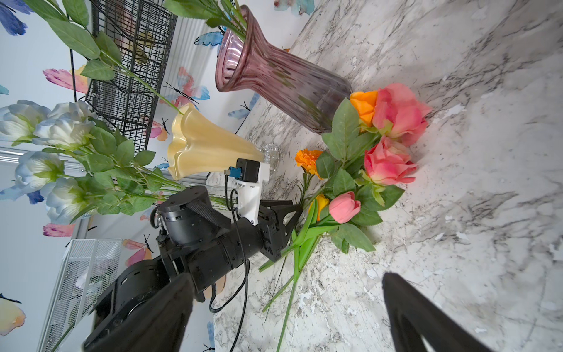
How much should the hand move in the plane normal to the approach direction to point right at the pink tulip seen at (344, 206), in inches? It's 3.3in right and 2.9in down in the gripper's frame.
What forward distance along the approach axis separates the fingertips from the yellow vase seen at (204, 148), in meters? About 0.285m.
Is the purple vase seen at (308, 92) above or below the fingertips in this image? In the image, the purple vase seen at (308, 92) is above the fingertips.
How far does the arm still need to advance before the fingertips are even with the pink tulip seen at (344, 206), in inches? Around 6.6in to go.
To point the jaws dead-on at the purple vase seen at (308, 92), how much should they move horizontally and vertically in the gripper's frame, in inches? The gripper should go 1.4in right and 2.3in up.
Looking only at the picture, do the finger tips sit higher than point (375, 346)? Yes.
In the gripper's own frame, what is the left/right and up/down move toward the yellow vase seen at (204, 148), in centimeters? Move 15.0cm left and 3.5cm down.
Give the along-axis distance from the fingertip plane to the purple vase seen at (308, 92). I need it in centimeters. That'd be 25.7cm.
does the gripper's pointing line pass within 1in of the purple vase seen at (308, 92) No
